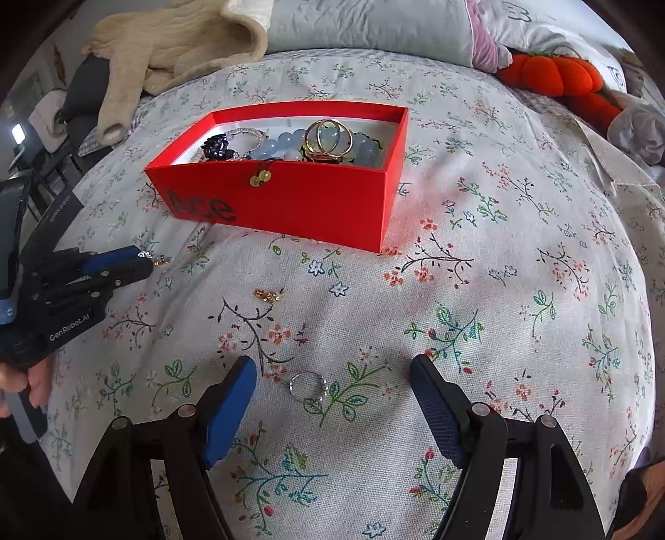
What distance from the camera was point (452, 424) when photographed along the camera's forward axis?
68 millimetres

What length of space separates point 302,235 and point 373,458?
12.8 centimetres

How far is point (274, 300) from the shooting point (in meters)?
0.137

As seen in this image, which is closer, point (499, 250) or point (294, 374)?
point (294, 374)

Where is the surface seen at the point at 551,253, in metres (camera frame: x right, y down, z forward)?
(0.162, -0.029, 0.138)

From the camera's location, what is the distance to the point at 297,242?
151 mm

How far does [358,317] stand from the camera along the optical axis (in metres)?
0.129

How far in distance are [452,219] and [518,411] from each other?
12.6cm

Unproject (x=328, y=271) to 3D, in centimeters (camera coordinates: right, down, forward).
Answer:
(-0.3, -1.1, 14.2)

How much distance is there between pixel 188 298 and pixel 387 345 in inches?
4.63

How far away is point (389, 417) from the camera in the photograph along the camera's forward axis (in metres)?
0.103

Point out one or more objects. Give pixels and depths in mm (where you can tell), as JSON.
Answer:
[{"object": "red box", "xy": [290, 204], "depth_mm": 132}, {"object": "grey pillow", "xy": [374, 25]}, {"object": "silver ring", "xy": [307, 386]}, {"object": "gold earring", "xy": [160, 261], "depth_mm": 168}]

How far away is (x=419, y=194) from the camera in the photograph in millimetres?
170

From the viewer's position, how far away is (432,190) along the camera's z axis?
17.2cm

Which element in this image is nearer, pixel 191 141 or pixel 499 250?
pixel 499 250

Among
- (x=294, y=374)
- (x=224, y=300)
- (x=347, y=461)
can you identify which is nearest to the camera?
(x=347, y=461)

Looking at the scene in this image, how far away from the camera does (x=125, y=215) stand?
0.198 metres

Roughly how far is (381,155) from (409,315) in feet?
0.292
